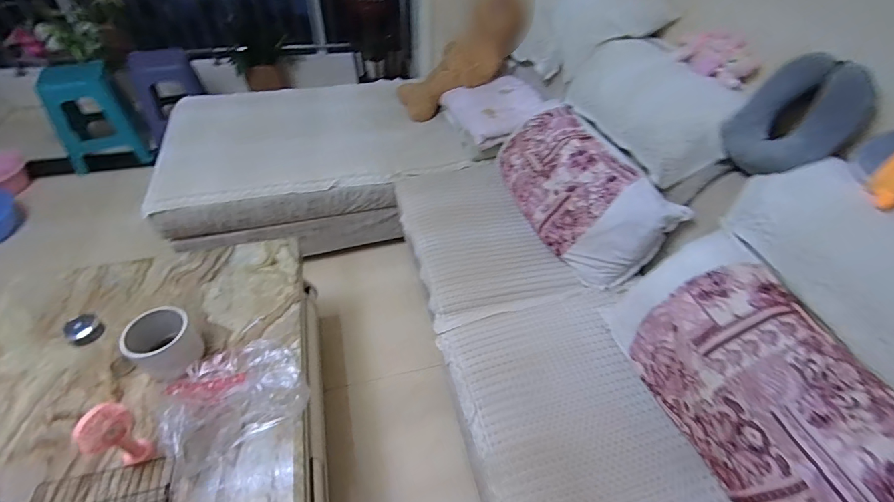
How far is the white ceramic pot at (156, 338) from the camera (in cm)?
95.9
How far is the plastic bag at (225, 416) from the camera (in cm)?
91.9
